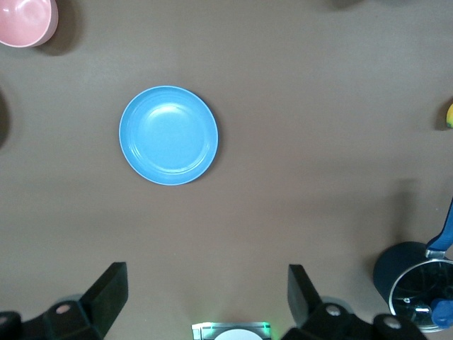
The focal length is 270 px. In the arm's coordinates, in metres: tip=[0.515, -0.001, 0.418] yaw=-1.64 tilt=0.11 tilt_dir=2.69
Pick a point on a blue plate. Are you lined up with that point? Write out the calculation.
Blue plate: pixel (168, 134)
Spot straight below the gripper: (229, 155)
Offset right in the image ≈ -0.124 m
Offset up in the image ≈ 0.048 m
Image right, in the arm's axes = (cos(yaw), sin(yaw)) = (cos(-1.64), sin(-1.64)) = (-0.069, -0.998)
Image up, in the arm's axes = (-sin(yaw), cos(yaw)) = (0.998, -0.069)
Move = offset right · image right + offset up · image up = -0.124 · (-0.069, -0.998) + 0.048 · (0.998, -0.069) = (0.056, 0.120) m
New position = tip + move = (0.515, -0.001) + (0.056, 0.120) = (0.571, 0.119) m
Distance to move = √(0.056² + 0.120²) = 0.132 m
Lined up (within 0.02 m)? 0.132 ≥ 0.02, so no
